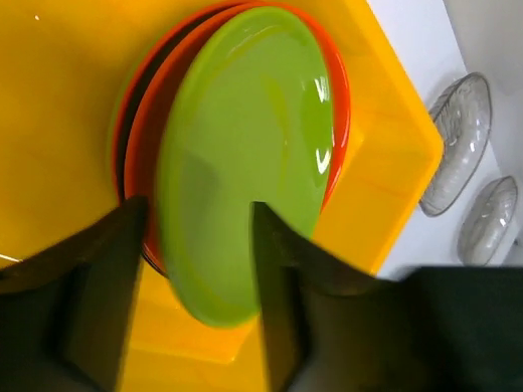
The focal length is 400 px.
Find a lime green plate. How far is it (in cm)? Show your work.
Position in the image: (248, 129)
Edge pixels: (214, 324), (272, 7)
Size in the image = √((272 − 214)² + (324 − 7)²) = 322 px
Actual size ≈ 13.5 cm
Distance from the camera = focal length × actual size ÷ size in the image = 400 × 13.5 ÷ 322 = 16.8 cm
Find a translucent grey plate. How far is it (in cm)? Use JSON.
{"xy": [461, 113], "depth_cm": 41.9}
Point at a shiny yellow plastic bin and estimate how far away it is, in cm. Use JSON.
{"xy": [25, 17], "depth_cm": 16.2}
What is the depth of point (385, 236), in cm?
28.6
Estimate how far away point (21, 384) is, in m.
0.06
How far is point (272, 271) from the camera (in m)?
0.10
